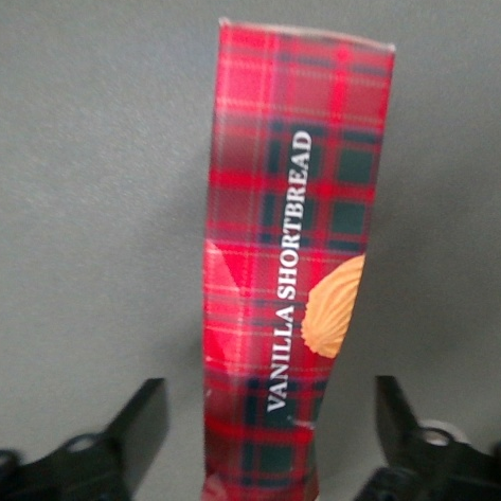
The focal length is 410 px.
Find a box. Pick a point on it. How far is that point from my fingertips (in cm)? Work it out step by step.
Where the fingertips would meet: pixel (267, 383), depth ≈ 16.3 cm
Box: pixel (290, 269), depth ≈ 10.6 cm
Forward = object depth - fingertip depth = 10.6 - 16.3 = -5.7 cm
Right of the fingertips ≈ 1.0 cm
Down from the fingertips ≈ -4.8 cm
Distance = √(forward² + right² + down²) = √((-5.7)² + 1.0² + (-4.8)²) = 7.5 cm
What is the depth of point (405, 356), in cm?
21.4
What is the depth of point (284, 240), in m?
0.105
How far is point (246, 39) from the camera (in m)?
0.094
